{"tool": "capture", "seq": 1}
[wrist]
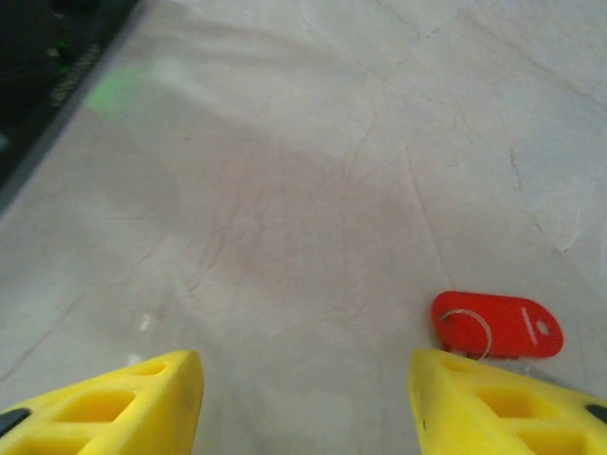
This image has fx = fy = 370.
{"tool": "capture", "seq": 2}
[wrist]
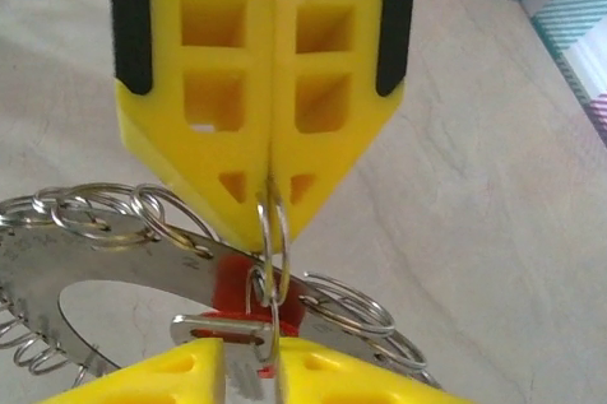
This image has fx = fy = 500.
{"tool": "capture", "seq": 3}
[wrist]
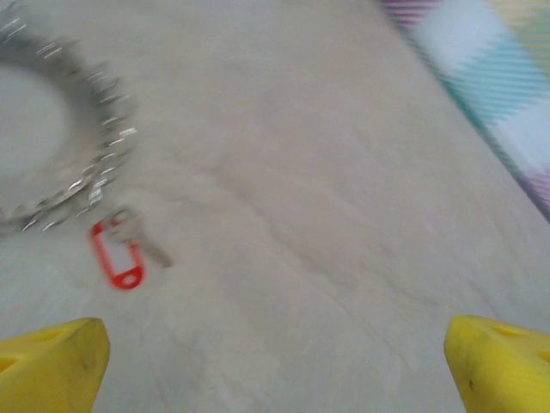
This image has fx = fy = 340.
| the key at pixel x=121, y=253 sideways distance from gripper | 4 inches to the left |
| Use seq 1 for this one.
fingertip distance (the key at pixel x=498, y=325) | 3 inches |
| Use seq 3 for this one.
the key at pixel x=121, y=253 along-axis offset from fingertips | 5 inches |
